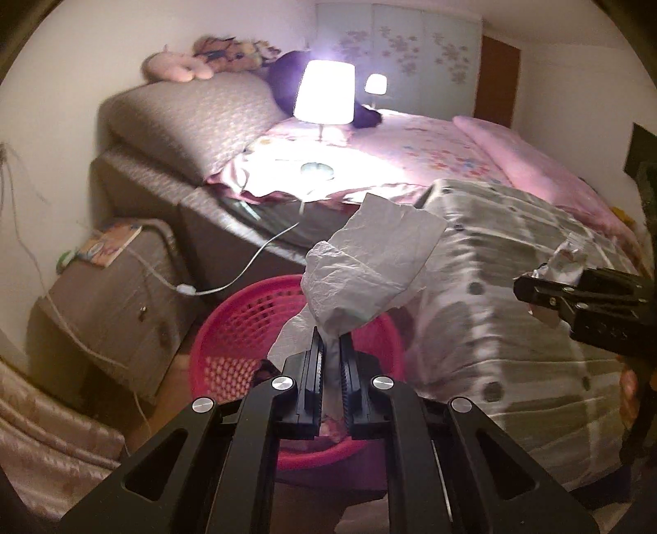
Q: So how far away from us is the spot at [429, 281] in this picture (cm)? Round it.
A: Roughly 25 centimeters.
Q: For this image, determine the depth of the spot at [210, 142]. I need it in cm. Round it.
A: Roughly 70 centimeters.
Q: The spot at [421, 141] to the spot at [464, 170], how far (cm)? Round it.
A: Roughly 38 centimeters.
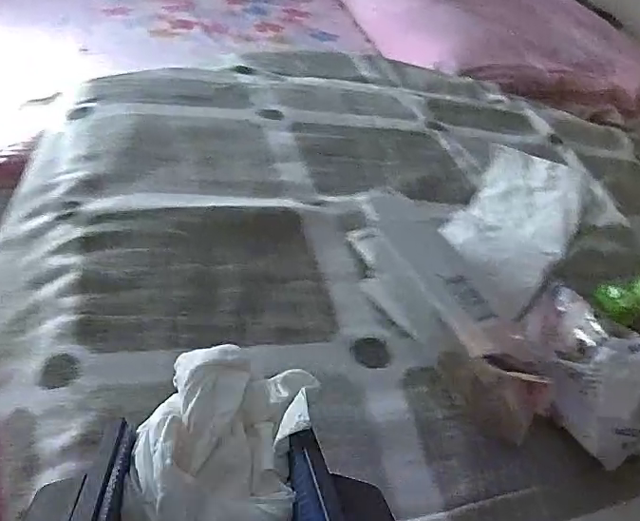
Q: So how far away from us is the spot at [368, 364] in this picture (cm)? Round it.
A: Roughly 24 centimeters.
Q: For this image, determine the depth of the spot at [40, 260]. I need it in cm. Round it.
A: Roughly 24 centimeters.
Q: The spot at [440, 414] to the spot at [40, 260], how far (cm)? Round it.
A: Roughly 19 centimeters.
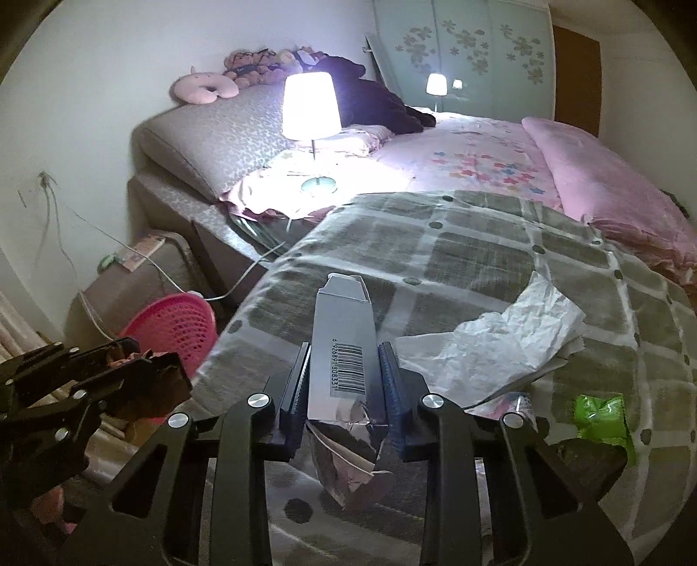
Q: So how far away from us is the spot at [480, 330] in this picture (cm)? Round it.
A: Roughly 17 centimeters.
Q: For this image, determine the depth of the spot at [392, 211]. I need it in cm. Round it.
A: Roughly 32 centimeters.
Q: The spot at [380, 292] to the spot at [167, 438], how far (cm)? Round it.
A: Roughly 19 centimeters.
